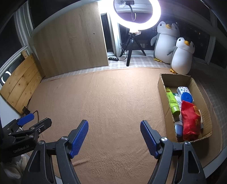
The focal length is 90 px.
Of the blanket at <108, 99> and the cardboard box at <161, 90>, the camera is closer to the cardboard box.
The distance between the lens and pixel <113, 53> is 56.3 centimetres.
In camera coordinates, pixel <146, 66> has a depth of 44.5 centimetres.
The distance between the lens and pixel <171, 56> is 34.9 centimetres.
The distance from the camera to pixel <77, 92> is 38.7 centimetres.
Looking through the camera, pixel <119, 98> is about 33.2 centimetres away.
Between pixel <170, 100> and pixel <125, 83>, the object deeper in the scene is pixel <125, 83>.
